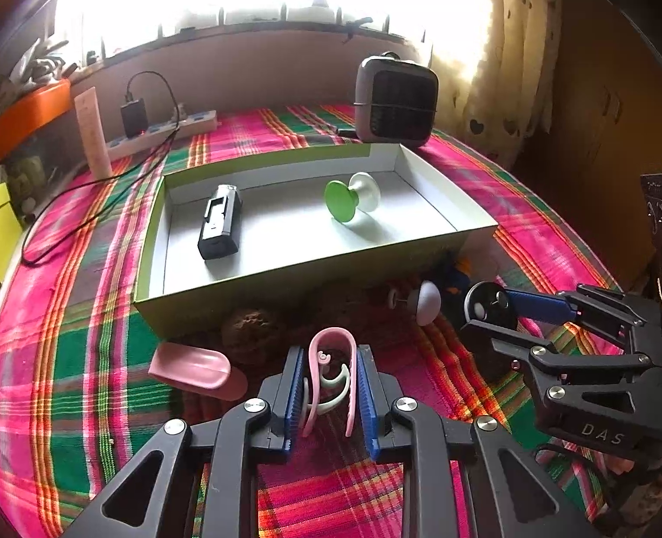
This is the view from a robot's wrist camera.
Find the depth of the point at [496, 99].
about 56.8 cm
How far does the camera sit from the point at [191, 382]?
about 9.4 cm
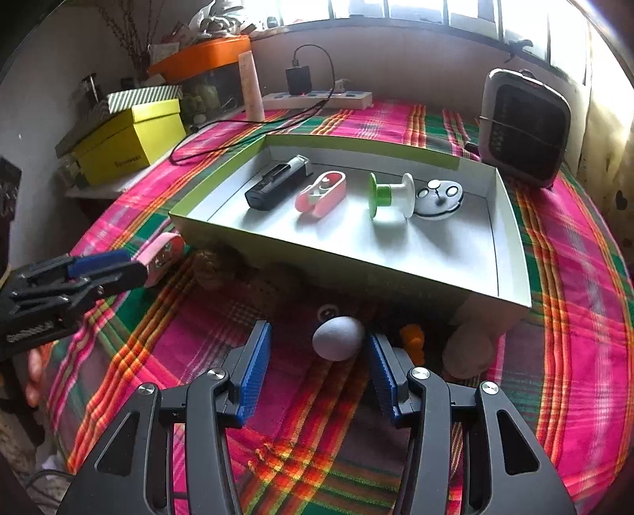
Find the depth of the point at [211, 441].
about 4.7 cm
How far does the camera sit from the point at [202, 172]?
about 27.8 cm
